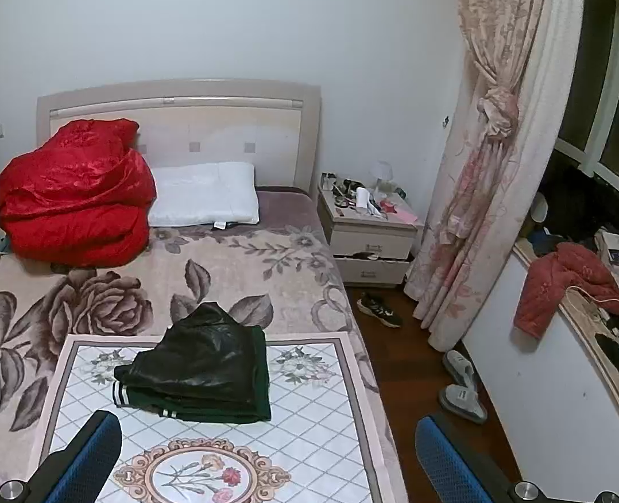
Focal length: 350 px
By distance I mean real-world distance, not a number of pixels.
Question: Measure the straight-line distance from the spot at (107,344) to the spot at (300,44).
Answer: 1.57 m

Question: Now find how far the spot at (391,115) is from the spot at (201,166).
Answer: 1.07 m

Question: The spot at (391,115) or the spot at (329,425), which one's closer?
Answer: The spot at (329,425)

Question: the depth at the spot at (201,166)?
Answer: 1.78 m

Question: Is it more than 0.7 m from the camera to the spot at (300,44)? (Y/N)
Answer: Y

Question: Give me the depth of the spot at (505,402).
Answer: 1.32 m

